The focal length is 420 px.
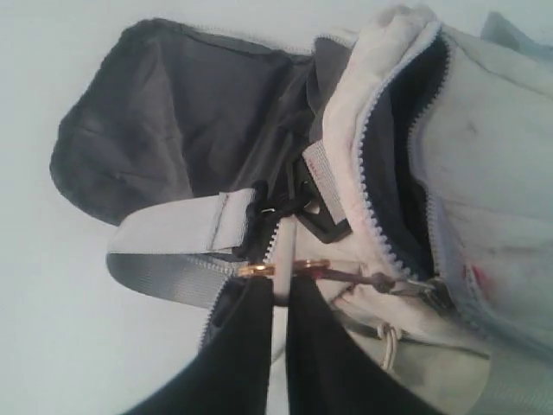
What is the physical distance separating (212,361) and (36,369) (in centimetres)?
31.2

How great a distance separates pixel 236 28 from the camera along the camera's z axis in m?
0.431

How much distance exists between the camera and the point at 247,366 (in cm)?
7.3

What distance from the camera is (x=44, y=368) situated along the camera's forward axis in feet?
1.044

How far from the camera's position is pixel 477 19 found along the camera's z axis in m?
0.429

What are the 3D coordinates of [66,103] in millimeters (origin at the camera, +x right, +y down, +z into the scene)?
(-190, -77, 391)

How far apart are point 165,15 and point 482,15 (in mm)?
319

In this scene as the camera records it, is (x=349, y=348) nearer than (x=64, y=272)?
Yes

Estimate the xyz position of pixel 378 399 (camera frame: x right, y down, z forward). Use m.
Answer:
(0.015, 0.032, 0.064)

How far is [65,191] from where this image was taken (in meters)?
0.354

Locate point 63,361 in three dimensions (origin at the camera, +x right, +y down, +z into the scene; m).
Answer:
(-0.158, 0.129, 0.320)

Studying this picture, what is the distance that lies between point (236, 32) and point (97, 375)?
315mm

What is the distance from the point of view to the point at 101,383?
317mm

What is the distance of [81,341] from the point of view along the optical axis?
326 mm

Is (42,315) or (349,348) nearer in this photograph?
(349,348)

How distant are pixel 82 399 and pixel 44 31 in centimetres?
33.3

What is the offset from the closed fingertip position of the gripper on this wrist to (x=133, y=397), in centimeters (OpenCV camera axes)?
(-10.6, 12.2, 19.6)

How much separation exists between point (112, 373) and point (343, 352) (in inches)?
11.66

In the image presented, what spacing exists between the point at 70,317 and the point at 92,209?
0.085 metres

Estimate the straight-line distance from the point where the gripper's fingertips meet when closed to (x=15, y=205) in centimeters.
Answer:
32.2

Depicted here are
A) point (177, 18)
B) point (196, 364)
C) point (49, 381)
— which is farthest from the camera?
point (177, 18)

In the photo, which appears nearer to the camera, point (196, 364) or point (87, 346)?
point (196, 364)

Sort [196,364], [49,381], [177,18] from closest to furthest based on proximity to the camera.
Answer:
[196,364], [49,381], [177,18]

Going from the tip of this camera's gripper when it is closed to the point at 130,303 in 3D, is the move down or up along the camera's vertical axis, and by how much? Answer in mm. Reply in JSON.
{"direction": "down", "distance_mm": 59}

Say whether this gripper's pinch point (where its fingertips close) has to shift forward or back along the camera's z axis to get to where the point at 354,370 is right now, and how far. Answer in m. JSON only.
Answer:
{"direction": "back", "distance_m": 0.047}

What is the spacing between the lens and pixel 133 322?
1.090ft

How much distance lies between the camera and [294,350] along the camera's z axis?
0.296ft
